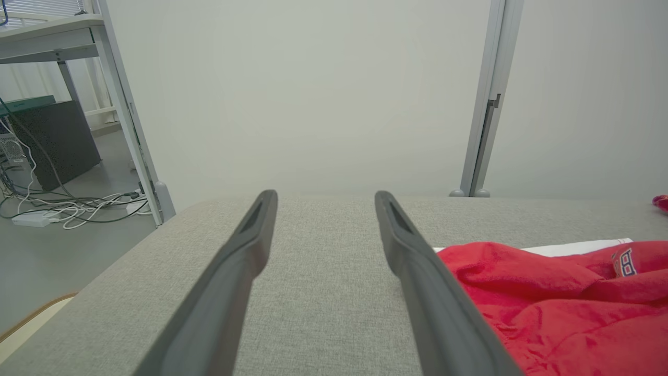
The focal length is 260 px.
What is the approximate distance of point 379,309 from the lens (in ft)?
0.791

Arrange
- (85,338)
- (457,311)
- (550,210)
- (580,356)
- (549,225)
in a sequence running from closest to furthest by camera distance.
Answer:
(457,311) < (580,356) < (85,338) < (549,225) < (550,210)

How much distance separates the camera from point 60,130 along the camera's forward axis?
1.443m

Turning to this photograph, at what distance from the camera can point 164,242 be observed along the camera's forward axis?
0.375 m

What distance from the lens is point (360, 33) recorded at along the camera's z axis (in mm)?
602

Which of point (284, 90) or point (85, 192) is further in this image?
point (85, 192)

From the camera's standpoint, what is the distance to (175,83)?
2.338 ft

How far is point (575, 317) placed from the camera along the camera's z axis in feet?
0.626

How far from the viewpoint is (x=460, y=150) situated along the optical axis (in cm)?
68.6

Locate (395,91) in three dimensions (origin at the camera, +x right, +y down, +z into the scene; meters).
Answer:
(0.153, -0.226, 0.646)

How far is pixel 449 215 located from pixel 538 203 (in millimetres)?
164

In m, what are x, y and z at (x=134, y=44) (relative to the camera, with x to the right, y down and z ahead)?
(-0.555, -0.379, 0.681)

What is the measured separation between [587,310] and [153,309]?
1.277 ft

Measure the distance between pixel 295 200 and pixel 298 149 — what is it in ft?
1.003

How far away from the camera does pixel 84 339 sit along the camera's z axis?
0.742ft

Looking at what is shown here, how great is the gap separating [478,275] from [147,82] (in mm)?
912

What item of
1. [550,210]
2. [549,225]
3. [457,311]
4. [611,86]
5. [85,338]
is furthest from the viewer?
[611,86]

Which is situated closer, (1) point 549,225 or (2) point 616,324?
(2) point 616,324

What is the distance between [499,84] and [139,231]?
135.6 centimetres

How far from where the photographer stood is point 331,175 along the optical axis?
0.767 m

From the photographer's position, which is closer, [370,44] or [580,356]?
[580,356]

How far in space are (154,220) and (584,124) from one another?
1.536 metres

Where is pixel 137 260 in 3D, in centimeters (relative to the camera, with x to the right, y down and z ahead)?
(-26.9, 10.8, 33.9)
